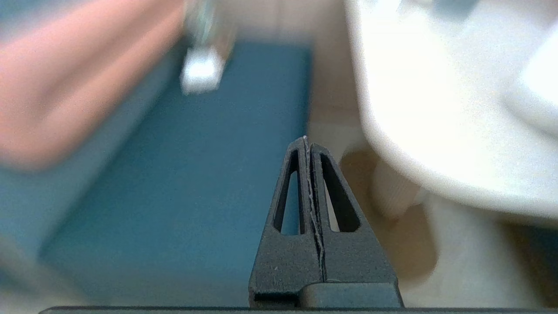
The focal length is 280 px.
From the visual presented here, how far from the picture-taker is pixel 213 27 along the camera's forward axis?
1.035 metres

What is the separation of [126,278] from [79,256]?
10.1 cm

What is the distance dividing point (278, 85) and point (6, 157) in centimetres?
75.3

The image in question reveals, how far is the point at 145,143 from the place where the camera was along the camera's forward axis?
765mm

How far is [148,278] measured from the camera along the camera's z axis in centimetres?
57.1

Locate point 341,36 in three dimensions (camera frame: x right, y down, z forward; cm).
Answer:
(30.3, -61.0, 140.6)

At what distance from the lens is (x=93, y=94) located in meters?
0.578

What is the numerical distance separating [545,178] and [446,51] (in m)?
0.370

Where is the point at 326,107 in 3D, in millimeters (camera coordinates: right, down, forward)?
(279, -312, 1713)

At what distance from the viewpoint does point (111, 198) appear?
631 millimetres

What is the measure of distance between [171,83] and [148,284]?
661mm

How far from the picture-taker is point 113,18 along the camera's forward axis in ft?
2.131

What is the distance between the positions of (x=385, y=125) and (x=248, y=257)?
0.354m

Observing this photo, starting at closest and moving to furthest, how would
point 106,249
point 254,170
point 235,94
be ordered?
point 106,249 < point 254,170 < point 235,94

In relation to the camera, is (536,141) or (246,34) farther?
(246,34)

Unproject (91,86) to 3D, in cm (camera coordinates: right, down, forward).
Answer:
(-38.8, -14.9, 57.5)

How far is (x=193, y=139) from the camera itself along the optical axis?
78.4 cm

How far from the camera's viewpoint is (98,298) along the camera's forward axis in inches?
27.47

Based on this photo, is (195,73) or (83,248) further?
(195,73)

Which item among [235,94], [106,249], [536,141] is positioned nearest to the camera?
[536,141]

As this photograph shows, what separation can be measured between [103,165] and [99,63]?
0.798 feet

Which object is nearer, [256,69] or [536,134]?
[536,134]

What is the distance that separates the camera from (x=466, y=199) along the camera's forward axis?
33.9 centimetres
